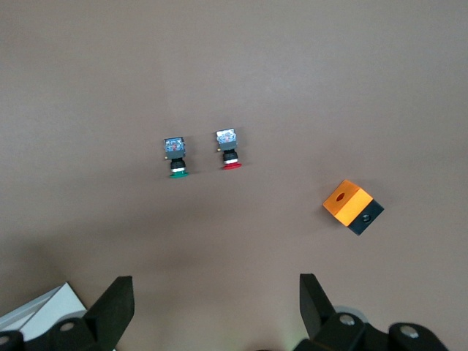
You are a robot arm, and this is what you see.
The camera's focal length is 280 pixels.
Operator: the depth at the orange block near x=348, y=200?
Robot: 527 millimeters
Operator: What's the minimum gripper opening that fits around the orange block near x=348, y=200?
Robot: 71 millimeters
